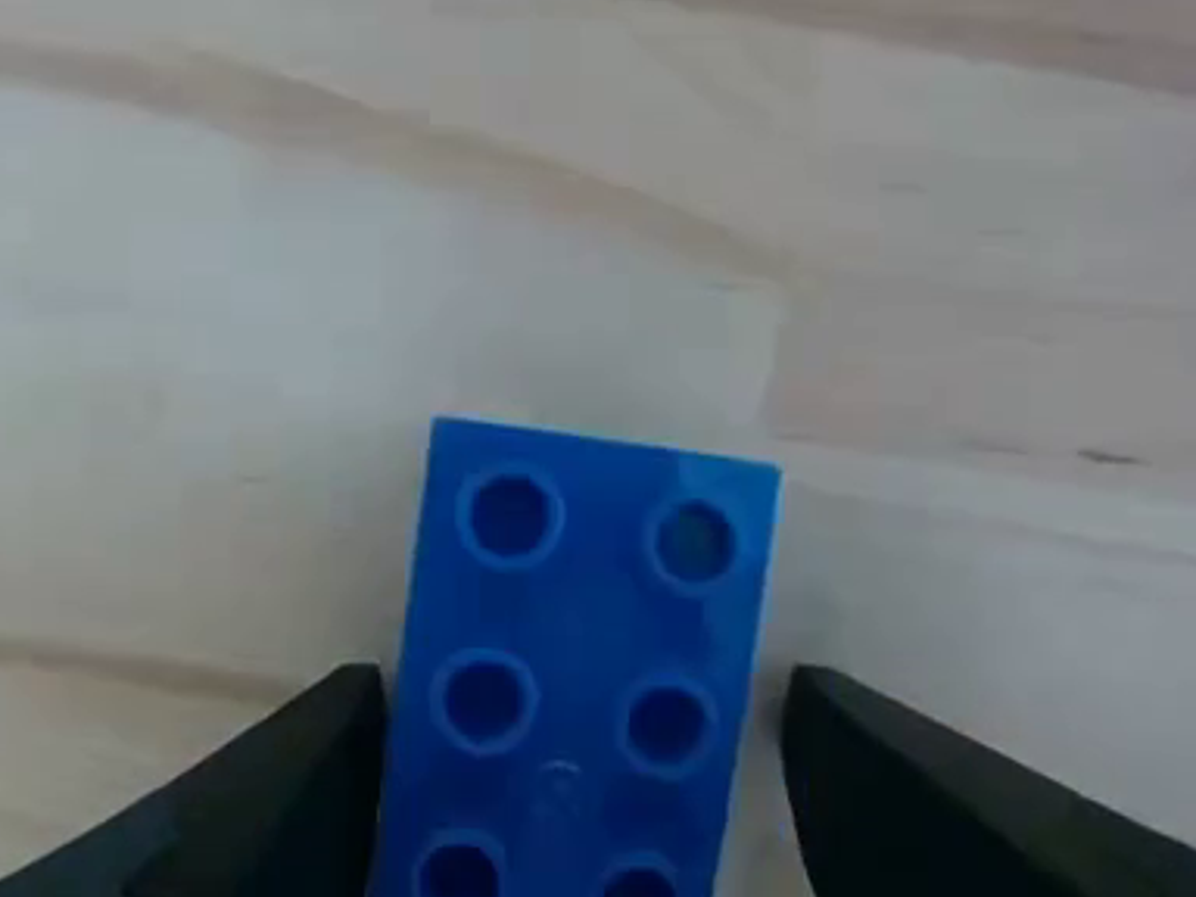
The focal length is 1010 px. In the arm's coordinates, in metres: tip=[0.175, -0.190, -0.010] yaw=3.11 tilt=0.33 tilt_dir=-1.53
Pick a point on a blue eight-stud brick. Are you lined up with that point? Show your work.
Blue eight-stud brick: at (574, 758)
Going straight down, the gripper lands at: (591, 716)
Error right in the picture ~ -0.003 m
Error up in the picture ~ 0.000 m
Picture right, in the arm's axes = (cos(yaw), sin(yaw)) = (cos(3.11), sin(3.11)) = (-1.000, 0.032)
Picture up, in the arm's axes = (-sin(yaw), cos(yaw)) = (-0.032, -1.000)
Move = error right * picture right + error up * picture up = -0.003 * (-1.000, 0.032) + 0.000 * (-0.032, -1.000) = (0.003, 0.000) m
New position = tip + move = (0.175, -0.190) + (0.003, 0.000) = (0.178, -0.190) m
Distance to move = sqrt(0.003**2 + 0.000**2) = 0.003 m
Lined up (within 0.02 m)? 0.003 < 0.02, so yes
